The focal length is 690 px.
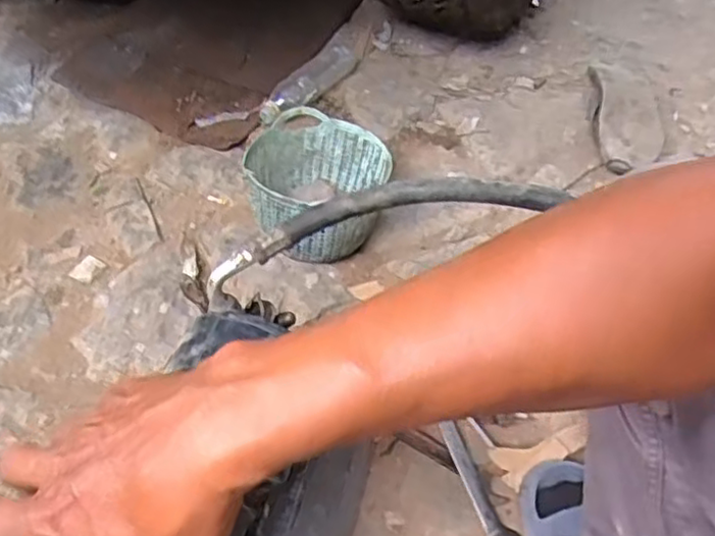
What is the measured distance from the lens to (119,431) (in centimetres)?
29.2

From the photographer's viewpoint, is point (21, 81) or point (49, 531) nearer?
point (49, 531)

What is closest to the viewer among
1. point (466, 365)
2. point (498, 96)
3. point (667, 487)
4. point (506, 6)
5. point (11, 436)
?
point (466, 365)

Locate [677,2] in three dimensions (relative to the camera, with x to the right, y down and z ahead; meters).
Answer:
(0.620, -0.515, 1.342)

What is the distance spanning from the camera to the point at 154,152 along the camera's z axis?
1065 mm

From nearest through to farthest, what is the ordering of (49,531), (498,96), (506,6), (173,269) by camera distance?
(49,531) → (173,269) → (506,6) → (498,96)

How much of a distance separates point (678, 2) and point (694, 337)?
1.32m

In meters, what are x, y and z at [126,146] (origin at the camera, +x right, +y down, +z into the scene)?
(-0.352, -0.186, 1.056)

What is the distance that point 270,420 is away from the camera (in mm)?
262

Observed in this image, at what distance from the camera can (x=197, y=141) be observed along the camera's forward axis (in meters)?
1.07

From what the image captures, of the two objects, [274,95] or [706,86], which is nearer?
[274,95]

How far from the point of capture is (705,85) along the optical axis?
1218mm

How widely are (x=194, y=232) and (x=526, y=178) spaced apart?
0.51 m

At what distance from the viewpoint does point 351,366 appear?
26.3cm

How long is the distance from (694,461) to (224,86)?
0.90m

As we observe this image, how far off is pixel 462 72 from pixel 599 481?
79.0cm

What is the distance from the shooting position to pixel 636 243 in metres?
0.25

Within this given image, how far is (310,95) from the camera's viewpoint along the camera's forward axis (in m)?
1.11

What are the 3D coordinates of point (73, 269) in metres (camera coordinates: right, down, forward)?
(-0.378, 0.002, 0.923)

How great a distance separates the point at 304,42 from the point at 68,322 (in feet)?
2.24

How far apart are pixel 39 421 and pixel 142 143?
45.6 centimetres

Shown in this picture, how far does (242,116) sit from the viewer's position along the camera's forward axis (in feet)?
3.61

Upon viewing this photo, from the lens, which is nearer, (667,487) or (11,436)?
(667,487)
